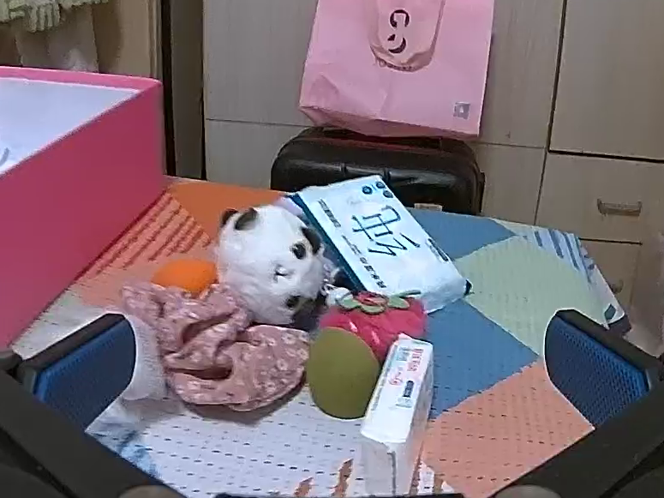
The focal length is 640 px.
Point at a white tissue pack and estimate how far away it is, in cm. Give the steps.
Location: (383, 251)
Endpoints: (329, 185), (433, 310)
Size in the image = sqrt((433 - 329)^2 + (310 - 185)^2) = 163 px
True size: about 11.9 cm
Distance = focal length * true size / size in the image = 640 * 11.9 / 163 = 46.7 cm
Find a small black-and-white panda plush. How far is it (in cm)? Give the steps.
Location: (273, 262)
Endpoints: (216, 256), (330, 272)
Size in the image = sqrt((330 - 216)^2 + (272 - 256)^2) = 115 px
True size: about 7.3 cm
Distance = focal length * true size / size in the image = 640 * 7.3 / 115 = 40.6 cm
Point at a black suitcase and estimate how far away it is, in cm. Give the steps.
Location: (435, 173)
Endpoints: (278, 154), (484, 179)
Size in the image = sqrt((484 - 278)^2 + (179 - 154)^2) = 208 px
True size: about 36.0 cm
Distance = focal length * true size / size in the image = 640 * 36.0 / 208 = 110.8 cm
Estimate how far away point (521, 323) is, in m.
0.42
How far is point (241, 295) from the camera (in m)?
0.39
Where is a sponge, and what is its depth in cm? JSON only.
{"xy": [340, 371], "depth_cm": 32.5}
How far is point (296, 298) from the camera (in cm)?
38.6
